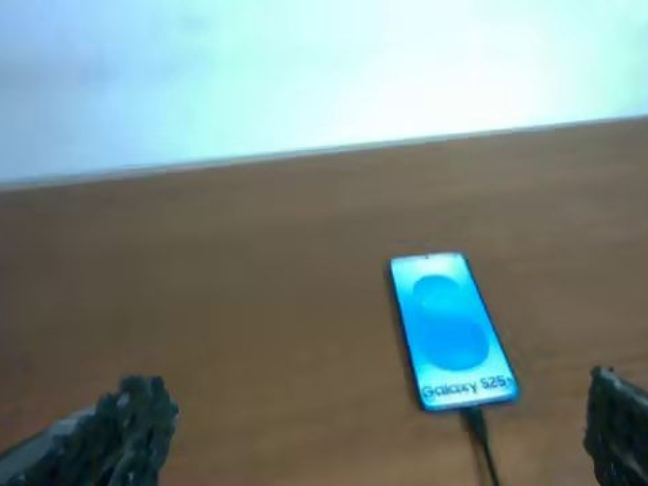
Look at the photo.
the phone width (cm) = 7.5
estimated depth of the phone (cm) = 33.9
